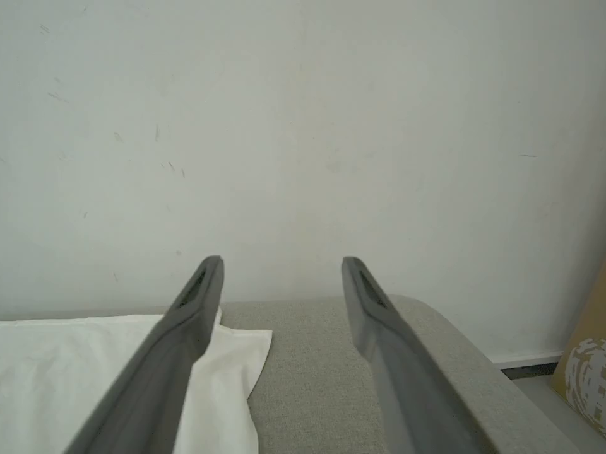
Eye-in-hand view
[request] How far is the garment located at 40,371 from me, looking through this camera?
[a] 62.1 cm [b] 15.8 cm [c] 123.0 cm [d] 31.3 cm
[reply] [d] 31.3 cm
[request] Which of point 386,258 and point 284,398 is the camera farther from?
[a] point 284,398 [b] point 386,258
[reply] [b] point 386,258
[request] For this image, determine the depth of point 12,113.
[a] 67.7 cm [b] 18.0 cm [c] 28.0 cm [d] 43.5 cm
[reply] [d] 43.5 cm
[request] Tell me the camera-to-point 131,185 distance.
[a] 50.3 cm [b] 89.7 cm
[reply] [a] 50.3 cm
